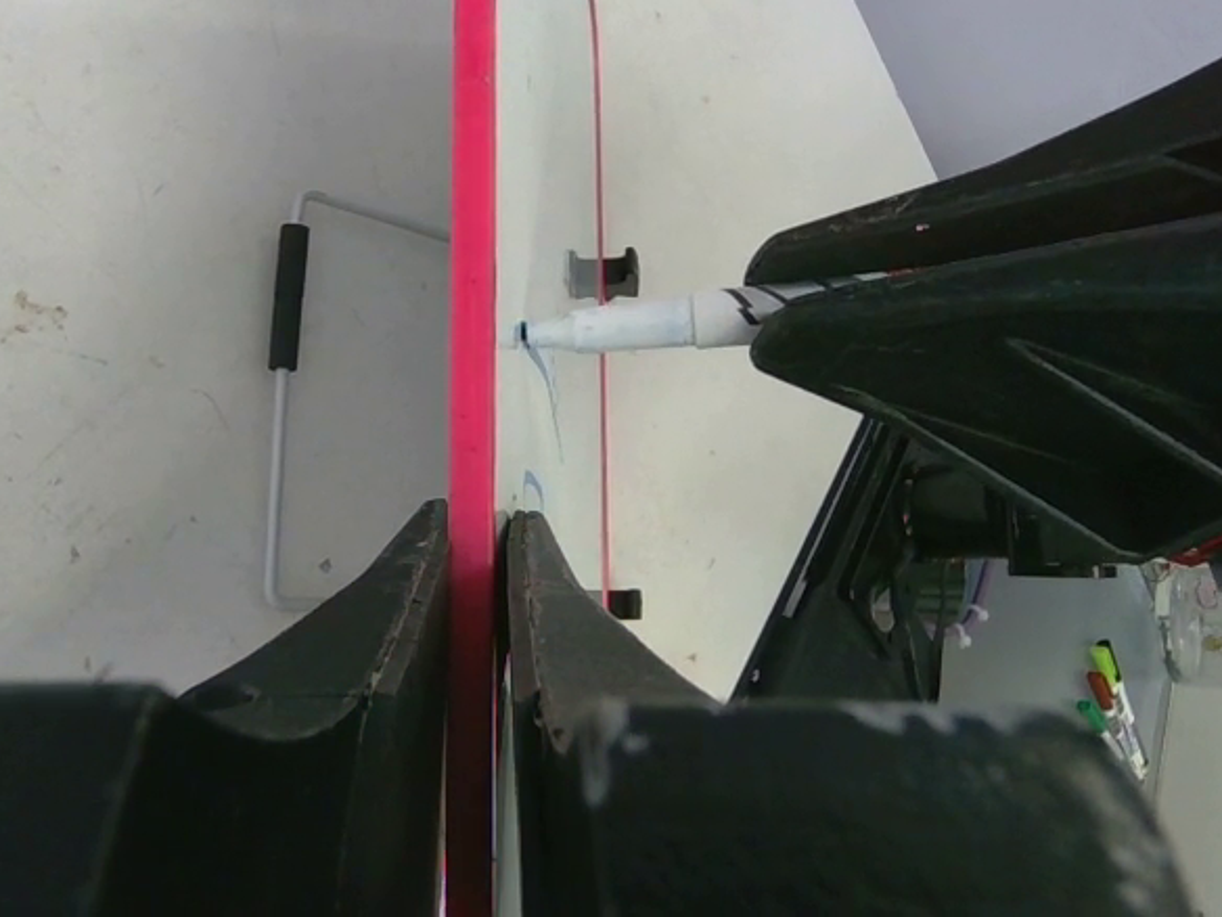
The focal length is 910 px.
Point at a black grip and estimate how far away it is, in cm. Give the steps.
Pixel: (293, 235)
Edges: (282, 368), (295, 224)
Size in the image = sqrt((295 - 282)**2 + (368 - 224)**2) = 145 px
Real size ~ 5.4 cm
Distance from the camera = focal length * real size / size in the image = 910 * 5.4 / 145 = 33.9 cm
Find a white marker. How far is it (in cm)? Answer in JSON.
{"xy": [706, 319], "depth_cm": 15.6}
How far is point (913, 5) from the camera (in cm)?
67.6
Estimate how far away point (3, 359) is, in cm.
27.0
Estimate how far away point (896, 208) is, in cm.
14.8
